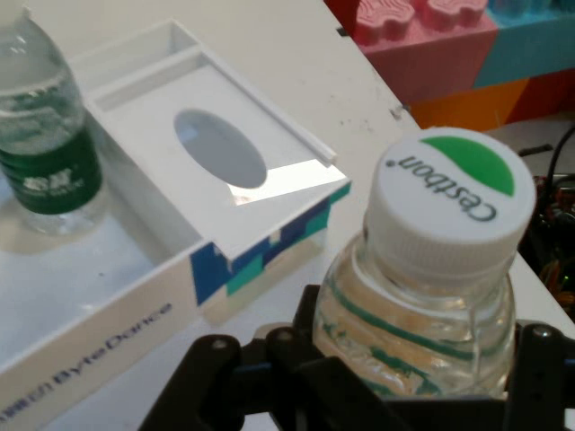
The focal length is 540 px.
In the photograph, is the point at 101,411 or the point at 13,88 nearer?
the point at 13,88

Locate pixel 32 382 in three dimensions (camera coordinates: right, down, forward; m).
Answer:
(-0.131, 0.086, 0.282)

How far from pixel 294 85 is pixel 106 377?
1.023ft

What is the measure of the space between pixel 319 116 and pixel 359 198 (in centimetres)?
10.0

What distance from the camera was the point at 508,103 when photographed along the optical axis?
4.075ft

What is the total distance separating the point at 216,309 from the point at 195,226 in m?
0.08

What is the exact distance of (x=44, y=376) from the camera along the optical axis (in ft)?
0.94

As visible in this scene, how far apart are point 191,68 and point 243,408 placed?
32.6 cm

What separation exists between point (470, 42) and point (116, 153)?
84.8 centimetres

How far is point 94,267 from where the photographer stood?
15.25 inches

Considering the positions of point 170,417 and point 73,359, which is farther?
point 73,359

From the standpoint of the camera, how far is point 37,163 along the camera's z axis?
328mm

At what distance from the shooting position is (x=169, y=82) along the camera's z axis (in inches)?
15.87

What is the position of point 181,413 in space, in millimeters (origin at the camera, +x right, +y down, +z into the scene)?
(-20, 38, 105)

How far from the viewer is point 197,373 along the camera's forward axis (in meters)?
0.12

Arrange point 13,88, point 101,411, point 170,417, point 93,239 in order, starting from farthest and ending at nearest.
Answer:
point 93,239
point 101,411
point 13,88
point 170,417

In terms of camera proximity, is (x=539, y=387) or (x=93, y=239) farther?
(x=93, y=239)

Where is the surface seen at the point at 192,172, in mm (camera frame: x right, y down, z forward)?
(-60, -27, 344)

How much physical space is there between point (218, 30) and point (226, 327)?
0.34 meters

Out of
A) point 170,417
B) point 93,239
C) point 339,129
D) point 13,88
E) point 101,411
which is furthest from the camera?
point 339,129

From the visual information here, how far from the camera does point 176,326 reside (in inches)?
13.89

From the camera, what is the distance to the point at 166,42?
446 millimetres

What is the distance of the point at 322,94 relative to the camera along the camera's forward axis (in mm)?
512
